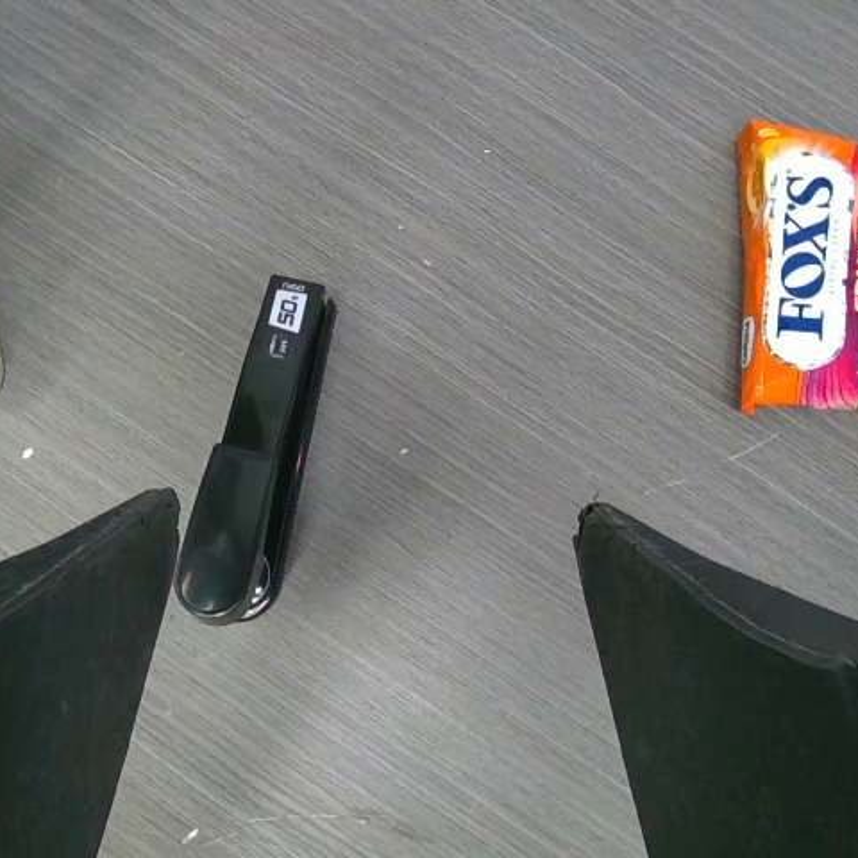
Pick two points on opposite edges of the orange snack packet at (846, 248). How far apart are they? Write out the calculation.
Real span ≈ 12.4 cm
Edge pixels: (846, 140), (846, 410)
Apparent span = 410 − 140 = 270 px
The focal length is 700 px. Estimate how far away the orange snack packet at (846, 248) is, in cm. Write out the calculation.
Depth = focal length × real span / apparent span = 700 × 12.4 / 270 = 32.1 cm
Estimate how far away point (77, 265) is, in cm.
33.0
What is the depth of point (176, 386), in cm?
32.5
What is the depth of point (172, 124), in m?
0.338
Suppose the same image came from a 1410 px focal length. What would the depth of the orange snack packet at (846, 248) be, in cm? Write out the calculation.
Depth = focal length × real span / apparent span = 1410 × 12.4 / 270 = 64.8 cm
